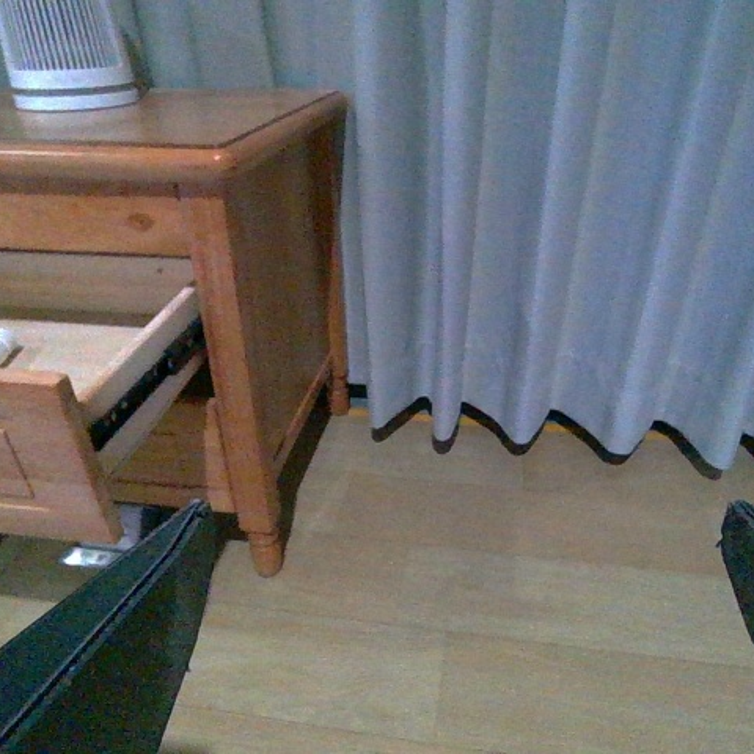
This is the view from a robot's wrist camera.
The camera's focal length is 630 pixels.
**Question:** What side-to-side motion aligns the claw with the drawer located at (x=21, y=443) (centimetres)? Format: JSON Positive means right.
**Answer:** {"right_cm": -25.6}

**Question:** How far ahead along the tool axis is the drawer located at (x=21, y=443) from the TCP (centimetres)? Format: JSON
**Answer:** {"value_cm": 24.3}

